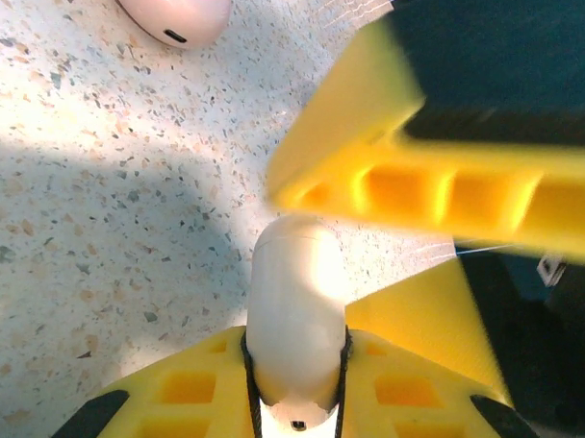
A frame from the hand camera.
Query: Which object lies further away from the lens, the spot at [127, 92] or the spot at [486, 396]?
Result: The spot at [127, 92] is further away.
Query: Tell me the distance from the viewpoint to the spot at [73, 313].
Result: About 8.9 centimeters.
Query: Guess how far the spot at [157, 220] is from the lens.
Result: Approximately 11.5 centimeters.
